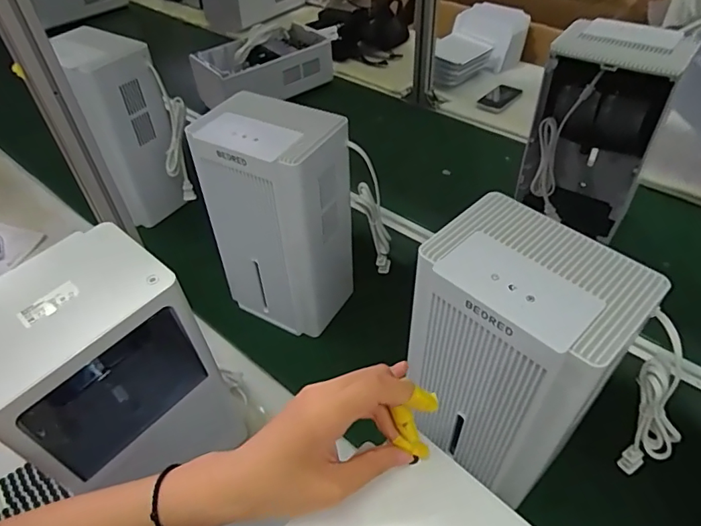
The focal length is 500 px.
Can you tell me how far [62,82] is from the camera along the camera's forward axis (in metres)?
0.658

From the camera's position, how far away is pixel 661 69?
761mm

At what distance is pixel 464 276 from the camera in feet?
1.549

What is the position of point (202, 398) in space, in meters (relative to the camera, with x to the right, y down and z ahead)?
(-0.171, 0.157, 0.573)

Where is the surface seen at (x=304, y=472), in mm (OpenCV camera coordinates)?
(-28, 124, 297)

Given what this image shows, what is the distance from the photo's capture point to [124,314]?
44.5 centimetres

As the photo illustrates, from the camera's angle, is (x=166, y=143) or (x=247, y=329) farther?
(x=247, y=329)

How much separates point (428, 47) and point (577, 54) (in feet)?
1.837

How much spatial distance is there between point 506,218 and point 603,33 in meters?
0.518

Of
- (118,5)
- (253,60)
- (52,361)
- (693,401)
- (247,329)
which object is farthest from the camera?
(118,5)

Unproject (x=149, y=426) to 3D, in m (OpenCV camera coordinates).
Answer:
(-0.219, 0.178, 0.538)

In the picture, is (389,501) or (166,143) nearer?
(389,501)

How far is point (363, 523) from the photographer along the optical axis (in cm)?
31.6

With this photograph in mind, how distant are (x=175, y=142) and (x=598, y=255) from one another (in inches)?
31.07

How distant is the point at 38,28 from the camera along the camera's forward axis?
613mm

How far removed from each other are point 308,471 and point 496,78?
1396 mm

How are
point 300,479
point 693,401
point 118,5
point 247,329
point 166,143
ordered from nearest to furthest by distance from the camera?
point 300,479 < point 693,401 < point 166,143 < point 247,329 < point 118,5

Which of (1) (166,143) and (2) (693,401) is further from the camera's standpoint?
(1) (166,143)

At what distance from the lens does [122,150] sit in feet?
3.228

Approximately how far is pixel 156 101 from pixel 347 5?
131.9 centimetres

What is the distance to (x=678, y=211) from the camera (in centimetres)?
102.6

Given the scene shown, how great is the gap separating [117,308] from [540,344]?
37.2 centimetres

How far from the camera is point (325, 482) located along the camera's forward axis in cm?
29.9
